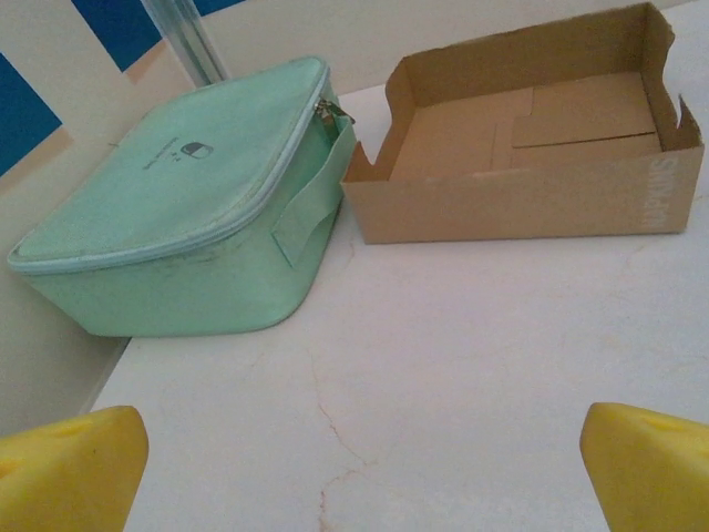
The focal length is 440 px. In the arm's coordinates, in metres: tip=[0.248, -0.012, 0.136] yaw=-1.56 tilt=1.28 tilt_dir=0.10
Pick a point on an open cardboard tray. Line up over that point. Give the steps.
Open cardboard tray: at (533, 143)
Spot straight below the gripper: below the picture
Error right in the picture ≈ 0.113 m
Error up in the picture ≈ 0.280 m
Picture right, in the arm's axes = (cos(yaw), sin(yaw)) = (cos(-1.56), sin(-1.56)) = (0.011, -1.000)
Picture up, in the arm's axes = (-sin(yaw), cos(yaw)) = (1.000, 0.011)
Move = error right × picture right + error up × picture up = 0.113 × (0.011, -1.000) + 0.280 × (1.000, 0.011) = (0.281, -0.110) m
Target = tip + move = (0.248, -0.012) + (0.281, -0.110) = (0.529, -0.122) m
Distance to move = √(0.281² + (-0.110)²) = 0.302 m
Lined up already (within 0.02 m)? 0.302 ≥ 0.02, so no
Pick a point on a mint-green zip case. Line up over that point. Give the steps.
Mint-green zip case: at (187, 212)
Spot straight below the gripper: below the picture
Error right in the picture ≈ -0.128 m
Error up in the picture ≈ 0.184 m
Picture right, in the arm's axes = (cos(yaw), sin(yaw)) = (cos(-1.56), sin(-1.56)) = (0.011, -1.000)
Picture up, in the arm's axes = (-sin(yaw), cos(yaw)) = (1.000, 0.011)
Move = error right × picture right + error up × picture up = -0.128 × (0.011, -1.000) + 0.184 × (1.000, 0.011) = (0.183, 0.130) m
Target = tip + move = (0.248, -0.012) + (0.183, 0.130) = (0.431, 0.118) m
Distance to move = √(0.183² + 0.130²) = 0.224 m
Lined up already (within 0.02 m)? 0.224 ≥ 0.02, so no
